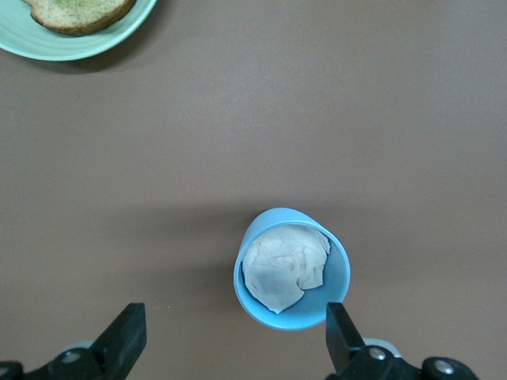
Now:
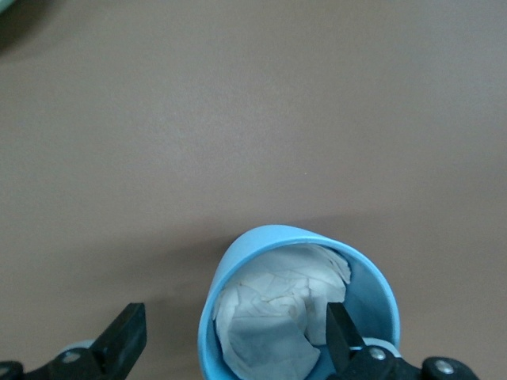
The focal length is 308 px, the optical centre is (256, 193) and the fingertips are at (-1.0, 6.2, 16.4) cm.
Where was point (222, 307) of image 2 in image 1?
[247, 255]
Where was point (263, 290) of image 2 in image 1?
[274, 249]
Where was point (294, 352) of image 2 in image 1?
[287, 290]
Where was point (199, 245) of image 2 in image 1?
[231, 214]
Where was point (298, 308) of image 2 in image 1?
[295, 265]
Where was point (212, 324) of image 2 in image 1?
[240, 264]
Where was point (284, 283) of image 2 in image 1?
[288, 247]
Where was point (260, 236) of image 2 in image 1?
[276, 215]
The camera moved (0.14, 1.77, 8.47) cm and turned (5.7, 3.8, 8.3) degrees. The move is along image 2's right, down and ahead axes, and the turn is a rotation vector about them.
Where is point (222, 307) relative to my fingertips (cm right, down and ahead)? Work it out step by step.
In image 1: (247, 255)
Lens distortion: small
With the camera's turn undone = (247, 255) rotated by (-5.7, -3.8, -8.3) degrees = (238, 290)
Disparity in y = 290 - 307 = -17 px
Pixels from centre = 290 - 193 = 97 px
Depth = (focal length × move down - pixels from centre × move ahead) / disparity = (308 × 1.77 - 97 × 8.47) / (-17) = (545.16 - 821.59) / (-17) = -276.43 / (-17) = 16.3 cm
Right of the camera = (x - centre x) × depth / focal length = (222 - 256) × 16.3 / 308 = -1.8 cm
Down from the camera = (y - centre y) × depth / focal length = (307 - 193) × 16.3 / 308 = 6.0 cm
From the fingertips = (right, down, depth) - fingertips = (-1.8, 6.0, 16.3) - (-1.0, 6.2, 16.4) = (-0.8, -0.2, -0.1) cm
Would closing now pinch that exact spot? yes
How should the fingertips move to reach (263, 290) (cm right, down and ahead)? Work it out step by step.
In image 1: (274, 249)
Lens distortion: small, but the parallax is too slight for a reliable depth
Depth by eye ≈ 16.2 cm
Right of the camera = (x - centre x) × depth / focal length = (263 - 256) × 16.2 / 308 = 0.4 cm
Down from the camera = (y - centre y) × depth / focal length = (290 - 193) × 16.2 / 308 = 5.1 cm
From the fingertips = (right, down, depth) - fingertips = (0.4, 5.1, 16.2) - (-1.0, 6.2, 16.4) = (1.4, -1.1, -0.2) cm
Would closing now pinch that exact spot? maybe
